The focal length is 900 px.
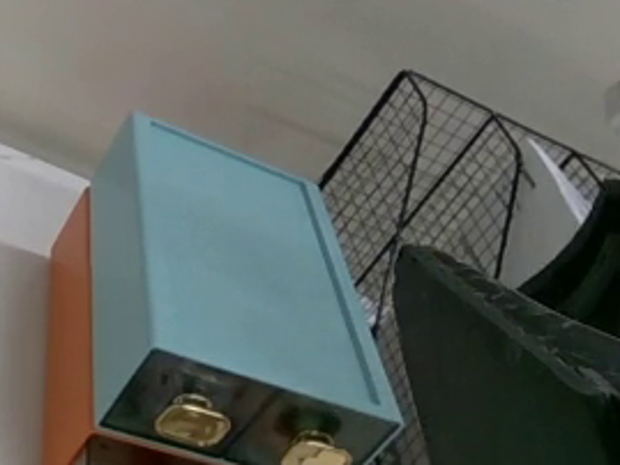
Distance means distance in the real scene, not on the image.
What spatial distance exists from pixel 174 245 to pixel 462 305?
0.427m

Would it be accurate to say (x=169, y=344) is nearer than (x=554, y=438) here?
No

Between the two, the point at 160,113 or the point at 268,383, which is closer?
the point at 268,383

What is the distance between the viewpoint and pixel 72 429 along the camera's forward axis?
517 mm

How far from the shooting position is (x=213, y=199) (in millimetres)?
605

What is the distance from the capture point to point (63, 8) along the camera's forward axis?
724 mm

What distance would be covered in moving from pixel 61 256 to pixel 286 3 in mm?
285

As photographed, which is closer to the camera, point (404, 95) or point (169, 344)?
point (169, 344)

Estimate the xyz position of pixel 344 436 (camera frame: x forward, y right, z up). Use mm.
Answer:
(530, 18, -115)

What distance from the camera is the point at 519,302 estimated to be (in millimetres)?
119

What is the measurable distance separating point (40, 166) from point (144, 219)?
0.277 meters

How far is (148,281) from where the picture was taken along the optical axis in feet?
1.625

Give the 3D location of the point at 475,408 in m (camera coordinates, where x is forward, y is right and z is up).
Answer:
(0.117, 0.020, -0.021)

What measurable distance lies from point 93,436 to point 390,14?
1.474ft

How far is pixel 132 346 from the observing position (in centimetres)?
47.8

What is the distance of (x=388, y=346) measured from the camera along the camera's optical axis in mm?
781

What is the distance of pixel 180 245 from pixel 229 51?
285mm

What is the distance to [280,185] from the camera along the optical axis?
672 mm

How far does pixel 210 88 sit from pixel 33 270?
23.3cm

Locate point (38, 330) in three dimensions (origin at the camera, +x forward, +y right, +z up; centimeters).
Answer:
(62.7, -19.3, -7.0)

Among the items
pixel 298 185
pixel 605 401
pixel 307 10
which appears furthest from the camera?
pixel 307 10

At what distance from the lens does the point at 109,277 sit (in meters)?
0.547

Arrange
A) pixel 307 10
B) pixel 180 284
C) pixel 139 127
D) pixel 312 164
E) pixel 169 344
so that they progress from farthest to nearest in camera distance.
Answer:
1. pixel 312 164
2. pixel 307 10
3. pixel 139 127
4. pixel 180 284
5. pixel 169 344
